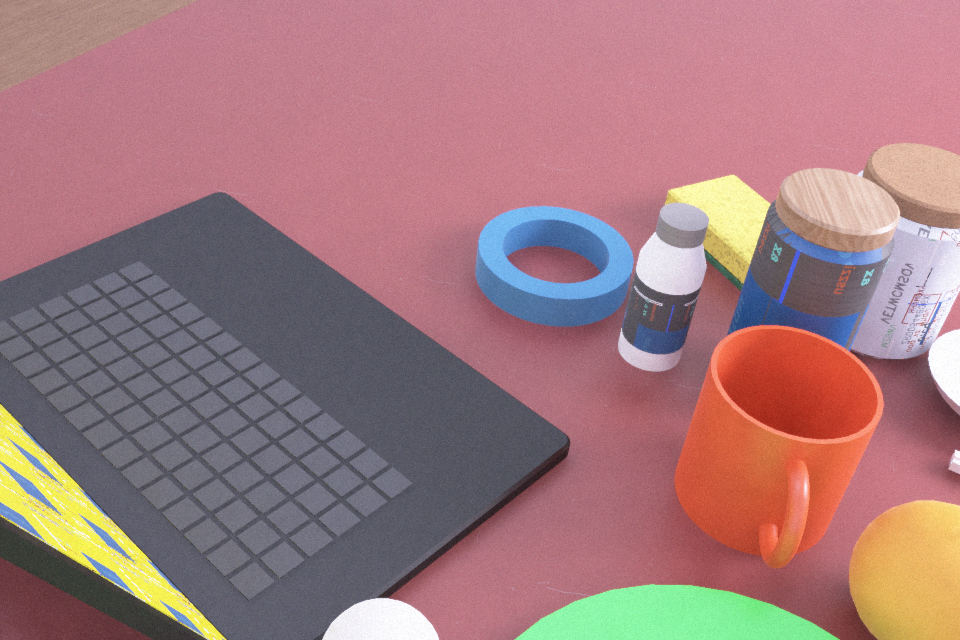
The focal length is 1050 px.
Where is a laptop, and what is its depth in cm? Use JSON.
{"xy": [238, 432], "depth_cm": 59.6}
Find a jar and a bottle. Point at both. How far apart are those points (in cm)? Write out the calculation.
Jar: pixel (819, 255), depth ~ 58.3 cm
Bottle: pixel (665, 289), depth ~ 64.6 cm
Gap across the image ~ 7.6 cm
Depth gap = 64.6 - 58.3 = 6.3 cm
Straight-line distance = sqrt(gap across the image**2 + depth gap**2) = sqrt(7.6**2 + 6.3**2) = 9.9 cm
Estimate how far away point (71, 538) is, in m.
0.384
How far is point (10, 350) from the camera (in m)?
0.628
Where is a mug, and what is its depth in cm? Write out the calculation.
Pixel: (764, 462)
Edge pixels: (721, 542), (820, 336)
Apparent size = sqrt((820 - 721)**2 + (542 - 336)**2) = 229 px
Actual size ~ 12.7 cm
Depth = focal length * actual size / apparent size = 1050 * 12.7 / 229 = 58.2 cm
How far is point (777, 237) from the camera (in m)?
0.598
